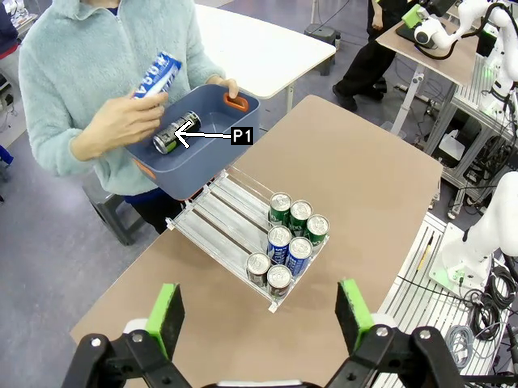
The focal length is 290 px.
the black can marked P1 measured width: 5.3 cm
